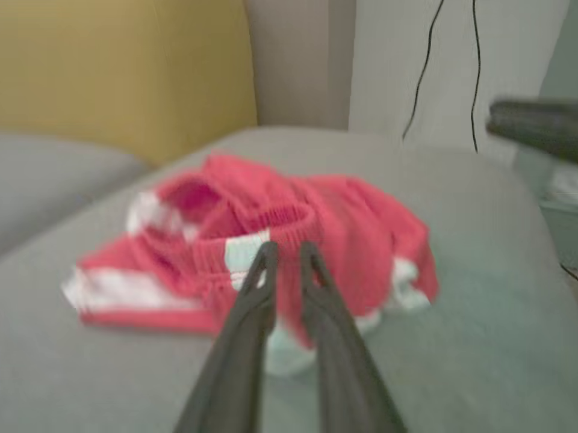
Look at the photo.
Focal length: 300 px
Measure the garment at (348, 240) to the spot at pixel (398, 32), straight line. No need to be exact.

902 millimeters

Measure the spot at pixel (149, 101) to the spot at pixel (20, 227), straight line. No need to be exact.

317 millimeters

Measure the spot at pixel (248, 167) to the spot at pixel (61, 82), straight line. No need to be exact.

705 millimeters

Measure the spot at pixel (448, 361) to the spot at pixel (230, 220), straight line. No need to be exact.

150 millimeters

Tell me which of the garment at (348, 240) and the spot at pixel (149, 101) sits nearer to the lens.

The garment at (348, 240)

